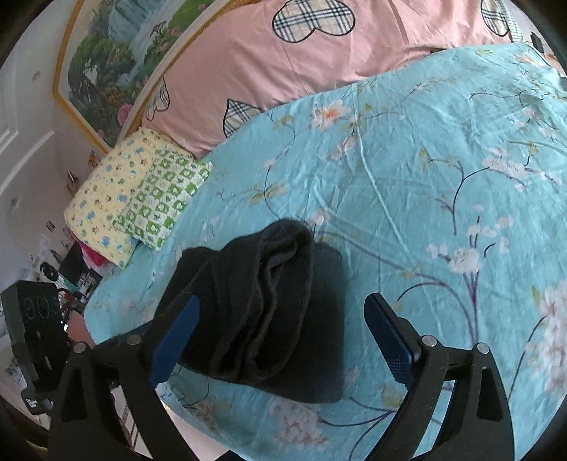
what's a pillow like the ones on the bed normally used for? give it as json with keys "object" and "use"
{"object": "pillow", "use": "supporting the head while sleeping or resting"}
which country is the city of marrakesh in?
marrakesh is in morocco.
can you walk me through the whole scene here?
a dark, crumpled piece of fabric lies on a light blue bedspread with a floral and branch pattern. behind it are a couple of patterned pillows and a pink padded surface with checked butterfly-like shapes, and part of a framed picture shows at the upper left. black gripper fingers reach in from the bottom of the view.
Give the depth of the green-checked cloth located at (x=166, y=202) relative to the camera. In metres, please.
0.623 m
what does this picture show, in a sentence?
it shows a robot gripper above a bed with dark bunched-up fabric lying on a blue floral cover.
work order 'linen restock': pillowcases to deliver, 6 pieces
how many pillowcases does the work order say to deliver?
the work order says to deliver 6 pieces.
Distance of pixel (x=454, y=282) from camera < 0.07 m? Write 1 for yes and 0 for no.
0
